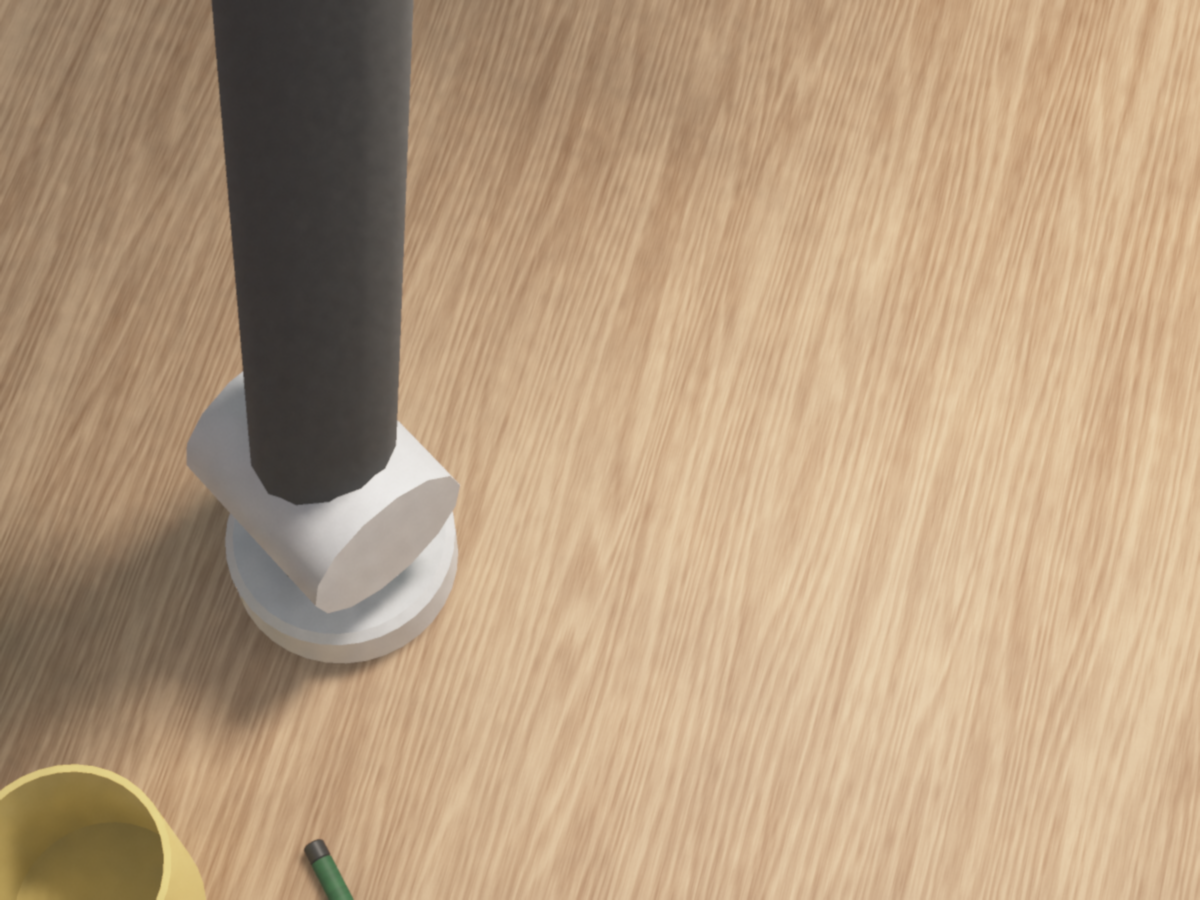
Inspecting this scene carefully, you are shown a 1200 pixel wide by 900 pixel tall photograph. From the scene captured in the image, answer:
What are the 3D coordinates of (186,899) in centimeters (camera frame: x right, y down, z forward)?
(-17.6, 19.1, 95.0)

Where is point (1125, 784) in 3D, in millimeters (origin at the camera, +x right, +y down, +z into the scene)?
(241, 153, 1023)

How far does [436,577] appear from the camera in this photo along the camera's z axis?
3.364 feet

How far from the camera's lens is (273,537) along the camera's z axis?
0.939 m

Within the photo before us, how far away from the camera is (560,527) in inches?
42.20

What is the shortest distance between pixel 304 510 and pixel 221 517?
15.8cm

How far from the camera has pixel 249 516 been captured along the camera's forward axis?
947 millimetres

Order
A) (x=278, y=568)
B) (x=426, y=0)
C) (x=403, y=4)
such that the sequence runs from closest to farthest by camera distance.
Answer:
(x=403, y=4) → (x=278, y=568) → (x=426, y=0)

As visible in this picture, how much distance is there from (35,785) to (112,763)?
90 millimetres

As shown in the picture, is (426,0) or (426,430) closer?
(426,430)

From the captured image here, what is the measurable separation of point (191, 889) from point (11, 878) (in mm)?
85

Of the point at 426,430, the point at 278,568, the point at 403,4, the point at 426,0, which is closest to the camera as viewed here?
the point at 403,4

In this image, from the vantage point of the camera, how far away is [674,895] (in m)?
1.002

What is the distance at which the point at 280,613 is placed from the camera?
1.017m

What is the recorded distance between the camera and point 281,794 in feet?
3.345

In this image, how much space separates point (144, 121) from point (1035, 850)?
0.578 meters

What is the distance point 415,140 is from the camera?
1.156m

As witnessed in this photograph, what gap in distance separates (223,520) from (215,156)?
20.2 cm

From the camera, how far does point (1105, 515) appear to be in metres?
1.076

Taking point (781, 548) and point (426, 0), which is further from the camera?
point (426, 0)

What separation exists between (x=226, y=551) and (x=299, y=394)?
0.208 m

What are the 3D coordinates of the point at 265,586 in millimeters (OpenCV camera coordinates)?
(-153, 62, 1022)
